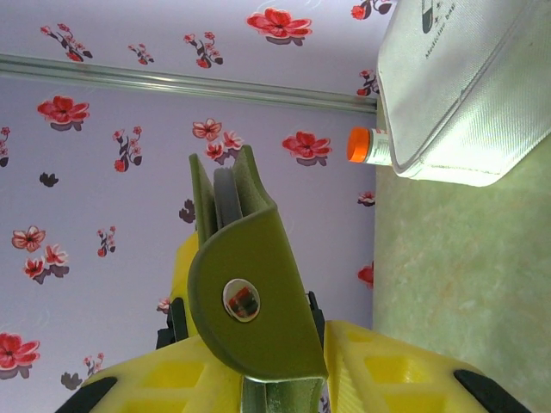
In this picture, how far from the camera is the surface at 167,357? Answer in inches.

Estimated at 2.8 in.

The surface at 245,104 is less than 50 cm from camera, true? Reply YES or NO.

NO

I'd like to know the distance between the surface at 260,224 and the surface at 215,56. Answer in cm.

Around 72.8 cm, point to point.

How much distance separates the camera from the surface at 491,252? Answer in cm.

Around 33.8 cm.

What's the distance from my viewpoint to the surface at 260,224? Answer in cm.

It's 8.6 cm away.

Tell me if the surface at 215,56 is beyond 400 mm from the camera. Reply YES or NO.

YES

